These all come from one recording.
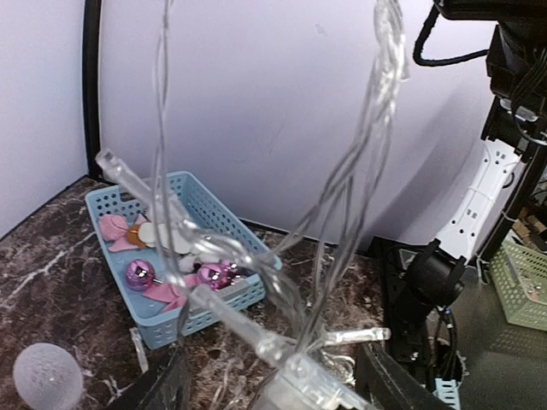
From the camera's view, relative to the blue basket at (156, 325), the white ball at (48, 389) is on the left.
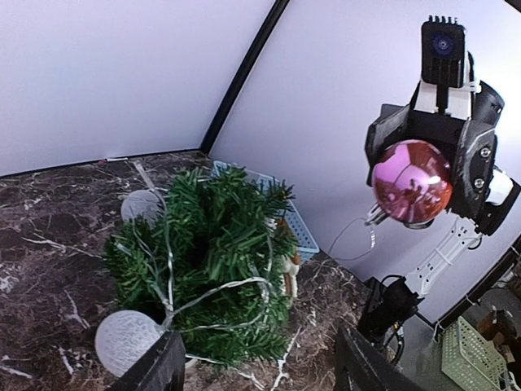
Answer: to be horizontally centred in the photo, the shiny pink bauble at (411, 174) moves left.
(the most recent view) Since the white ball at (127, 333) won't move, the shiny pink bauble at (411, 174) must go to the left in the image to meet it.
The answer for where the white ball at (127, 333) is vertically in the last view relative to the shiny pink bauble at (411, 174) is down.
